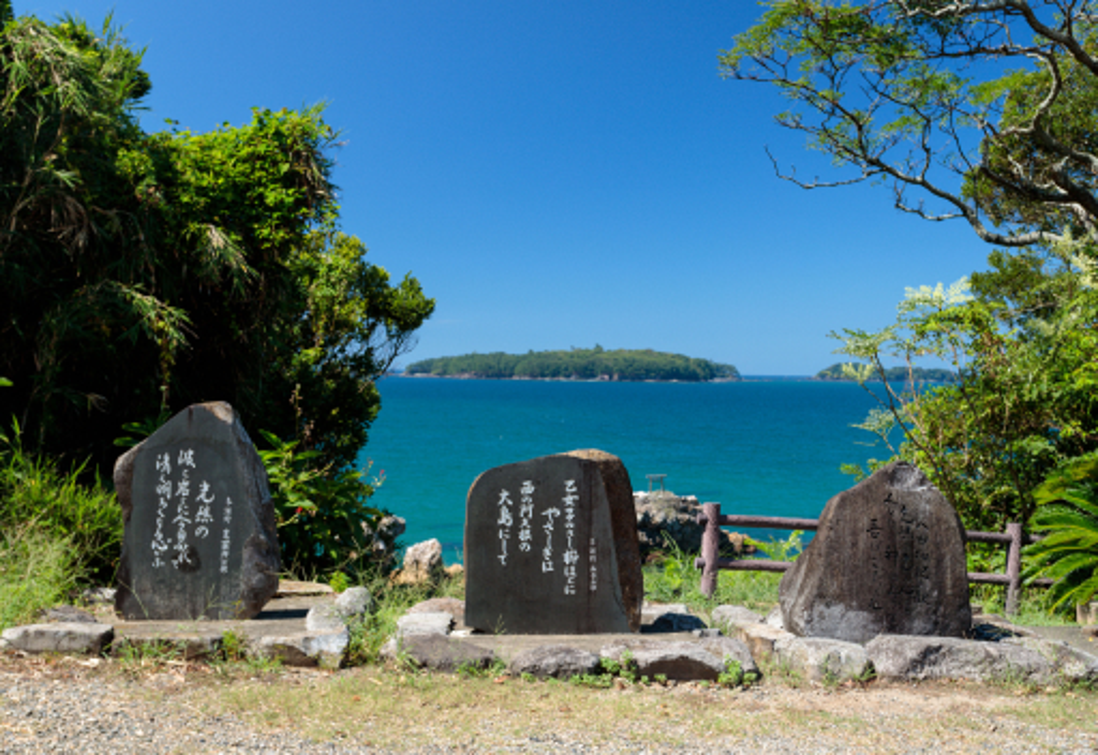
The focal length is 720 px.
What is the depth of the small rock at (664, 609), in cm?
555.9
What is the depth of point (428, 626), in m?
4.998
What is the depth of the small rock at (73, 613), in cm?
459.2
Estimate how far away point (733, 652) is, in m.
4.426
